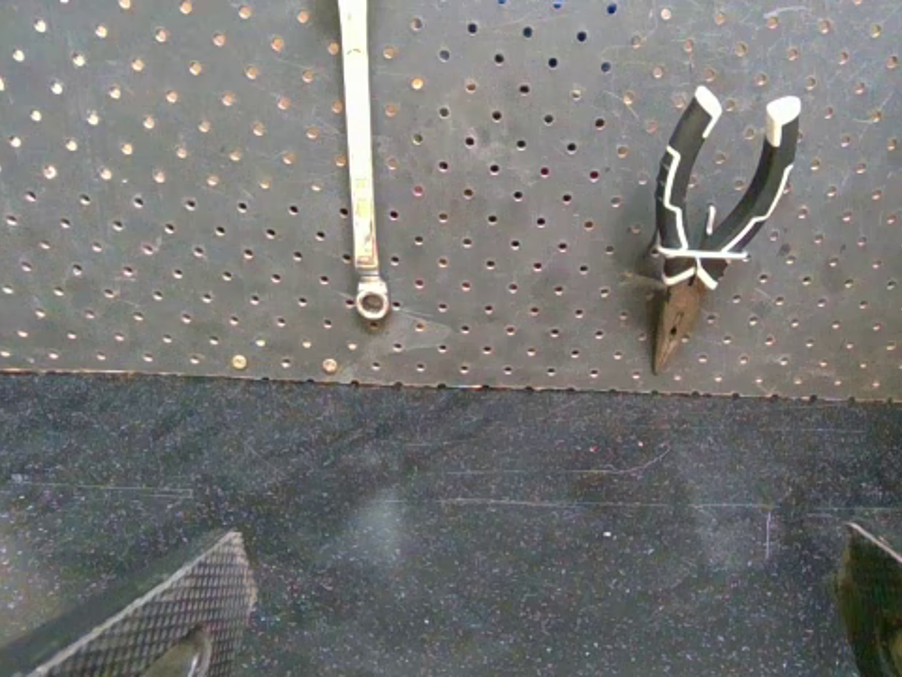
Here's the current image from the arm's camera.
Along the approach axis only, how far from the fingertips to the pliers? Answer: Projected onto the approach axis, the distance from the fingertips to the pliers comes to 8.8 inches.
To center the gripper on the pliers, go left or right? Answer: To reach the pliers, the hand has to go right.
